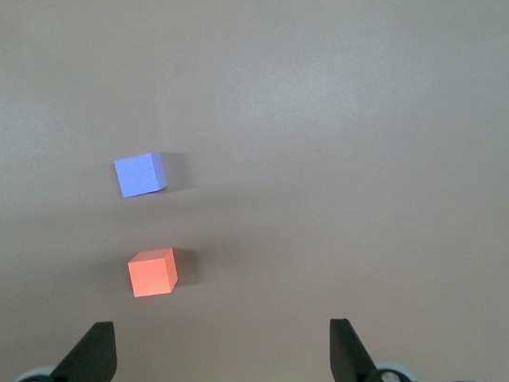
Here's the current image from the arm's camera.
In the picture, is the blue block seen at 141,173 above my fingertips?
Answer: Yes.
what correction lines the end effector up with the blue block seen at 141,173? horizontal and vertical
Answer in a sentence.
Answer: It needs 15.0 cm left and 4.3 cm up.
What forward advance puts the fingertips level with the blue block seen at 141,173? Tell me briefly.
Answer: Around 41.6 cm to go.
